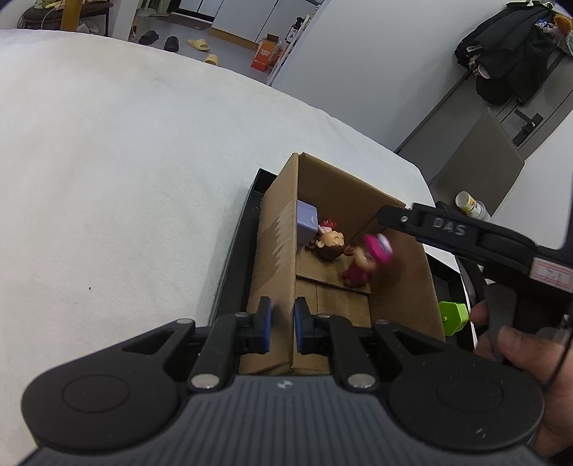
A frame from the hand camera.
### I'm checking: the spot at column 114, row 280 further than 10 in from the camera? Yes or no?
No.

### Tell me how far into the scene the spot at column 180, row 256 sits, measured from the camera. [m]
0.226

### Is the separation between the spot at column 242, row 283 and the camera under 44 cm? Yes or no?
Yes.

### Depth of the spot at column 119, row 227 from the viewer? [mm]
210

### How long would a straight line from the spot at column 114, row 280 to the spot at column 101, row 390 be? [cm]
16.6

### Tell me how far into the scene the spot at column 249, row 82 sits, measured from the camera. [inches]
20.7

